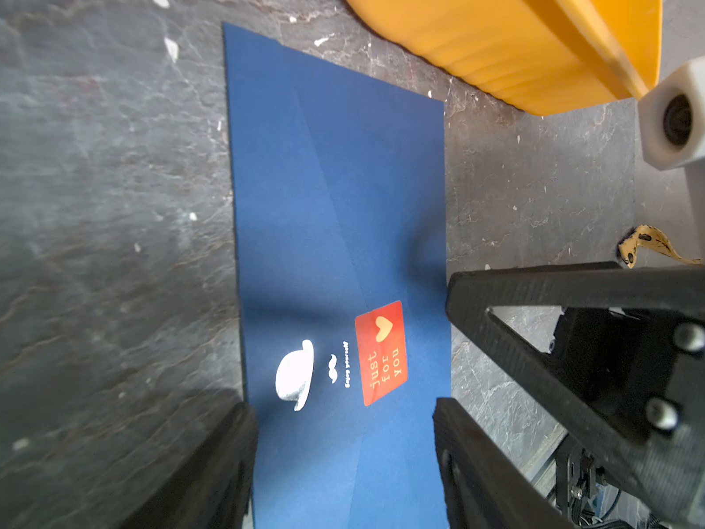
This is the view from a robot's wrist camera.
What's the z-distance of pixel column 193, row 84 from the camera, in centimetres? Number only. 8.2
What depth does the camera see pixel column 522, row 234 at, in centimetres? Number only. 22.2
Range to pixel column 277, row 357, in centimetres? Number only. 10.2
Pixel column 645, row 101 or pixel column 252, row 101, farther from camera? pixel column 645, row 101
